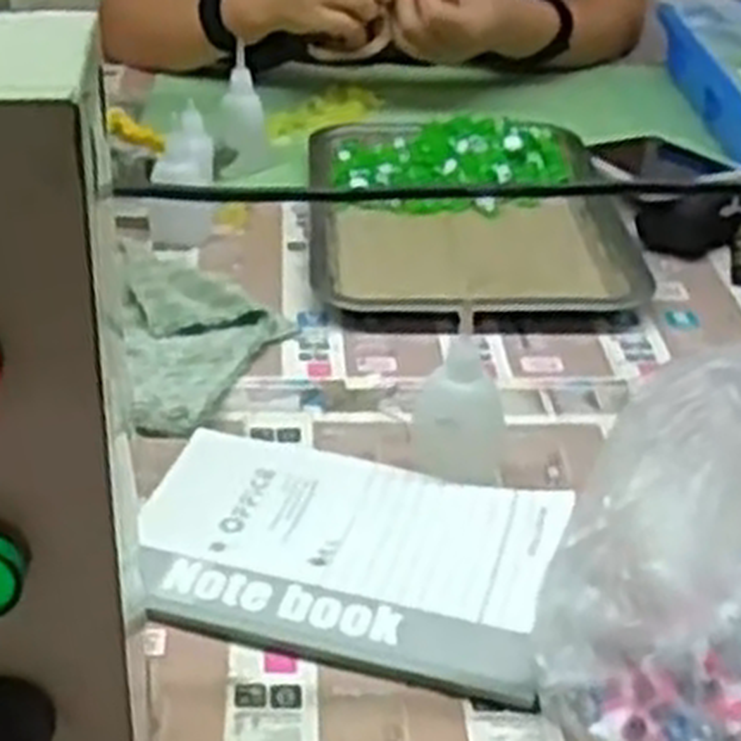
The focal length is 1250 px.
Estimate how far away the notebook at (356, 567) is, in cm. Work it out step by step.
Edges: (138, 515), (539, 595)
Real span: about 19.1 cm
Apparent span = sqrt((539 - 138)^2 + (595 - 515)^2) = 409 px
Distance = focal length * real span / apparent span = 1250 * 19.1 / 409 = 58.4 cm
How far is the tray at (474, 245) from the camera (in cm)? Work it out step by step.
Edges: (308, 238), (636, 240)
Real span: about 23.7 cm
Apparent span = sqrt((636 - 308)^2 + (240 - 238)^2) = 328 px
Distance = focal length * real span / apparent span = 1250 * 23.7 / 328 = 90.3 cm
